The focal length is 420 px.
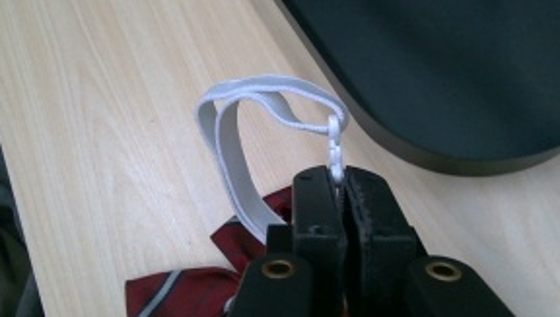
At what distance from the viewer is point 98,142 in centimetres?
27.4

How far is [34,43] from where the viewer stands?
12.27 inches

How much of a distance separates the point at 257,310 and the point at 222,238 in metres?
0.170

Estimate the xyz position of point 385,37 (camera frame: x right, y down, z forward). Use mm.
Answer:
(64, -72, 253)

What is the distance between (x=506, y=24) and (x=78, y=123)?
10.66 inches

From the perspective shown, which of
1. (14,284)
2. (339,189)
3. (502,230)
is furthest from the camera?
(14,284)

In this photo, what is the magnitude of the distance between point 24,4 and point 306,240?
345 mm

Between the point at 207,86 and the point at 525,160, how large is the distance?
184 mm

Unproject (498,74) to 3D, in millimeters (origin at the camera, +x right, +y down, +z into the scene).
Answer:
(122, -46, 232)

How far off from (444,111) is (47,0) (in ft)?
0.965

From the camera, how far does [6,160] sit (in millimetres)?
285

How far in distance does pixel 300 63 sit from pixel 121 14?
0.138 meters

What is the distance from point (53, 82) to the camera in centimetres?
29.7

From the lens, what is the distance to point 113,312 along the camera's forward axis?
238 millimetres

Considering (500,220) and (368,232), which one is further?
(500,220)

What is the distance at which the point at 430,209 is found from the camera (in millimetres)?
219

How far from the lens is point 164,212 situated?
249mm

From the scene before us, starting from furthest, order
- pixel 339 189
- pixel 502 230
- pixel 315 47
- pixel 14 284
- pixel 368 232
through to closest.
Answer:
1. pixel 14 284
2. pixel 315 47
3. pixel 502 230
4. pixel 339 189
5. pixel 368 232

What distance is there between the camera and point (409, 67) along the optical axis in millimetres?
244

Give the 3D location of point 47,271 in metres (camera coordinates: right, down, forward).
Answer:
(-0.139, 0.068, 0.254)

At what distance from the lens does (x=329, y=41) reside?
0.260 meters

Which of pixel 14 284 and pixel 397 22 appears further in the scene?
pixel 14 284

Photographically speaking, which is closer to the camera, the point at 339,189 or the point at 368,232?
the point at 368,232
